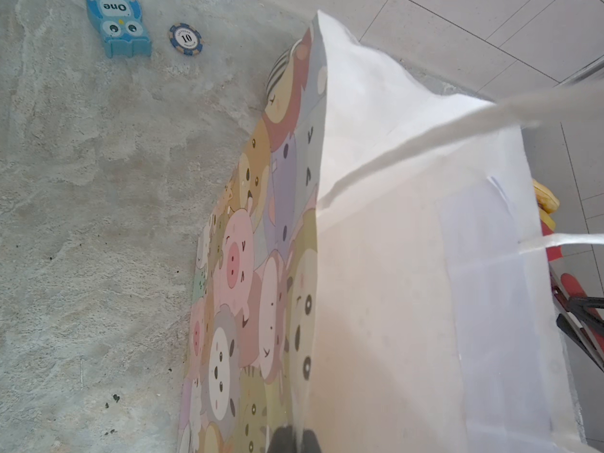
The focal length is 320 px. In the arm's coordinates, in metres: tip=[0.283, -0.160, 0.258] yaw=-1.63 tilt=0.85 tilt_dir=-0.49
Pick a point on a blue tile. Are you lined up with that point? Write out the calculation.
Blue tile: pixel (117, 20)
Where the gripper would land if it went straight down: (243, 417)
Error right in the picture ~ -0.093 m
Error up in the picture ~ 0.342 m
Picture right, in the arm's axes = (cos(yaw), sin(yaw)) = (cos(-1.63), sin(-1.63)) = (-0.059, -0.998)
Picture up, in the arm's axes = (-sin(yaw), cos(yaw)) = (0.998, -0.059)
Move = error right * picture right + error up * picture up = -0.093 * (-0.059, -0.998) + 0.342 * (0.998, -0.059) = (0.347, 0.073) m
Target = tip + move = (0.283, -0.160) + (0.347, 0.073) = (0.630, -0.087) m
Distance to move = sqrt(0.347**2 + 0.073**2) = 0.355 m
Lined up (within 0.02 m)? 0.355 >= 0.02, so no
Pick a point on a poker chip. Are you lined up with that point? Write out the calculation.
Poker chip: pixel (186, 38)
Where the gripper would land if it went straight down: (243, 417)
Error right in the picture ~ -0.023 m
Error up in the picture ~ 0.368 m
Picture right, in the arm's axes = (cos(yaw), sin(yaw)) = (cos(-1.63), sin(-1.63)) = (-0.059, -0.998)
Picture up, in the arm's axes = (-sin(yaw), cos(yaw)) = (0.998, -0.059)
Move = error right * picture right + error up * picture up = -0.023 * (-0.059, -0.998) + 0.368 * (0.998, -0.059) = (0.369, 0.001) m
Target = tip + move = (0.283, -0.160) + (0.369, 0.001) = (0.652, -0.159) m
Distance to move = sqrt(0.369**2 + 0.001**2) = 0.369 m
Lined up (within 0.02 m)? 0.369 >= 0.02, so no
